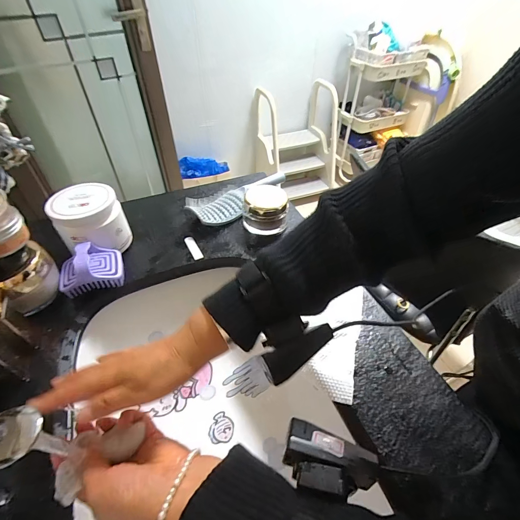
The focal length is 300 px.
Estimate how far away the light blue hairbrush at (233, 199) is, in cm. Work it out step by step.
Edge pixels: (184, 207), (285, 179)
Actual size across the line of sight ≈ 22.3 cm
Size in pixels = sqrt((285 - 184)^2 + (207 - 179)^2) = 105 px
Depth = focal length * actual size / size in pixels = 300 * 22.3 / 105 = 63.7 cm
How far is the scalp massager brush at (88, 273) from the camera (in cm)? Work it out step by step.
Edge pixels: (60, 271), (124, 270)
Actual size across the line of sight ≈ 10.1 cm
Size in pixels = sqrt((124 - 60)^2 + (271 - 270)^2) = 64 px
Depth = focal length * actual size / size in pixels = 300 * 10.1 / 64 = 47.3 cm
